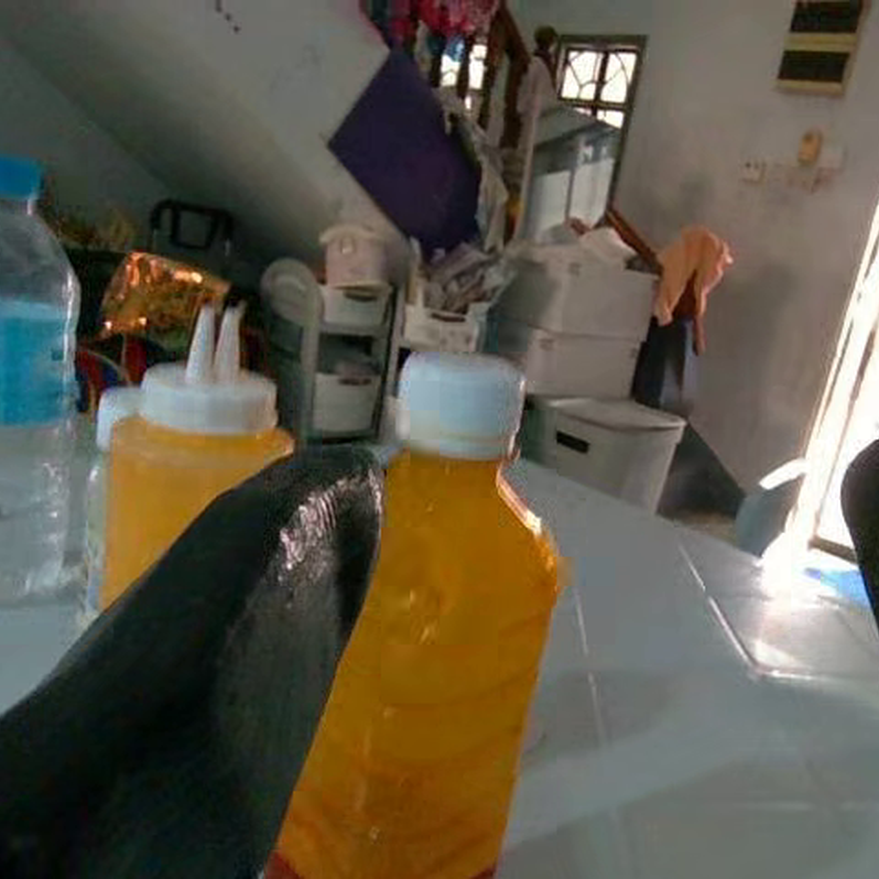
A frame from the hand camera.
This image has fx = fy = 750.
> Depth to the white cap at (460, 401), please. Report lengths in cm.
The camera is 16.0cm from the white cap at (460, 401).
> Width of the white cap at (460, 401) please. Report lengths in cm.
2.7cm or so.
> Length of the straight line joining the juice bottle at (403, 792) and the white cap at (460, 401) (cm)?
Estimated: 8.9cm.
